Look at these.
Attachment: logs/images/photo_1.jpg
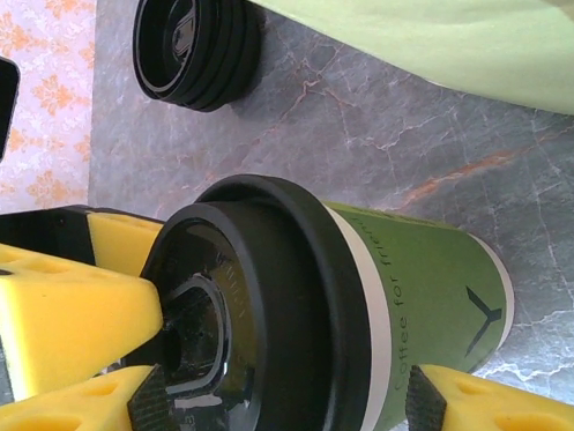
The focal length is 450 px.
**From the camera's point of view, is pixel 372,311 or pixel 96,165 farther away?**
Pixel 96,165.

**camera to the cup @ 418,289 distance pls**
5.0 inches.

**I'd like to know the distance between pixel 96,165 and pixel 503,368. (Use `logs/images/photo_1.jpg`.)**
21.6 inches.

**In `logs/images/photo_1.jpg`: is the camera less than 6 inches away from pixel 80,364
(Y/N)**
Y.

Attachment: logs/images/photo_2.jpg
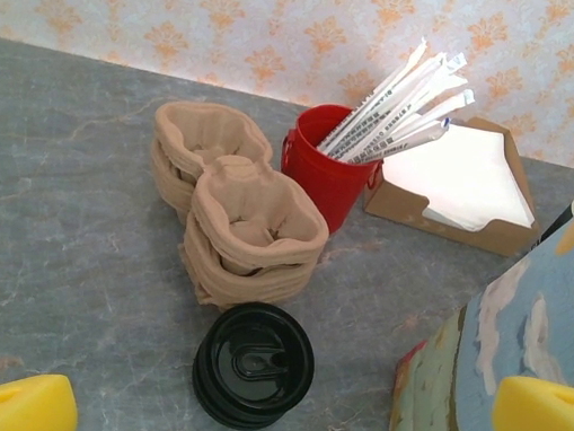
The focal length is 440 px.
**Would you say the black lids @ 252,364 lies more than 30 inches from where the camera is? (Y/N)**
N.

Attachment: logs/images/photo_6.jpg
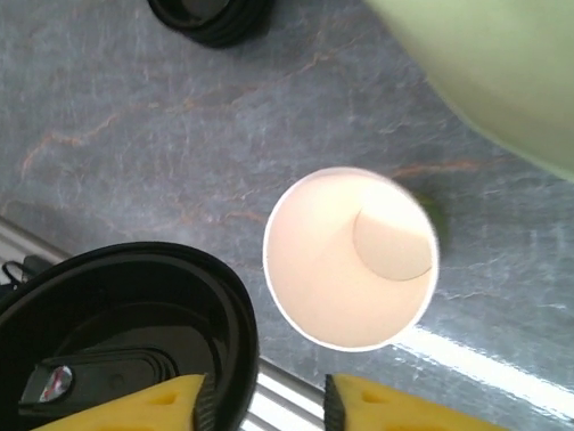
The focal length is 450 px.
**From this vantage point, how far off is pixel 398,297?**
11.1 inches.

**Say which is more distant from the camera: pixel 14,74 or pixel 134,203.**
Pixel 14,74.

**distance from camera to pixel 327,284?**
10.4 inches.

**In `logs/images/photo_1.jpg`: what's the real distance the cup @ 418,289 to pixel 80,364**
3.6 inches.

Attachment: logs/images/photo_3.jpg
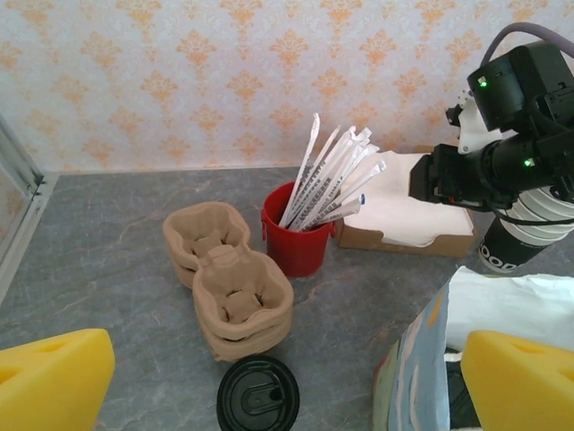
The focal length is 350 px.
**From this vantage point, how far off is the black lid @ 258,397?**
15.6 inches.

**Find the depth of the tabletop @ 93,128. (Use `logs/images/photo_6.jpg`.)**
17.7 inches.

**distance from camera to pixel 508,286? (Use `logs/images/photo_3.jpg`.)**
10.6 inches.

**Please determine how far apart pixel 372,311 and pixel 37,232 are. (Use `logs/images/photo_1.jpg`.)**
5.7 inches.

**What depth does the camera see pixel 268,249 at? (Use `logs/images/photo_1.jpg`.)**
4.2 inches.

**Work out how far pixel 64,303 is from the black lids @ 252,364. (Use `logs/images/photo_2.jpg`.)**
7.0 inches.

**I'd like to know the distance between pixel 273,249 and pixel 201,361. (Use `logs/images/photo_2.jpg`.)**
4.0 inches.

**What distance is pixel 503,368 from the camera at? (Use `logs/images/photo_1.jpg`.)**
7.1 inches.

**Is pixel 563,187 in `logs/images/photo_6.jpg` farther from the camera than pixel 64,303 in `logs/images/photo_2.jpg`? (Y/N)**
N.

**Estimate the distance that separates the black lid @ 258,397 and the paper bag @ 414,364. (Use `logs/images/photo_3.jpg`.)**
8.0 inches.

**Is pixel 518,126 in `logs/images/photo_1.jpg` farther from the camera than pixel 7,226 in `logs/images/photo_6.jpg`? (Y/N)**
N.

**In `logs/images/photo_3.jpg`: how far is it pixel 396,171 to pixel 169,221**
16.0 inches.

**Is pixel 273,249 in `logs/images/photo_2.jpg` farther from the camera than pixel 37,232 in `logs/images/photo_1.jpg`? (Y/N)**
Y.

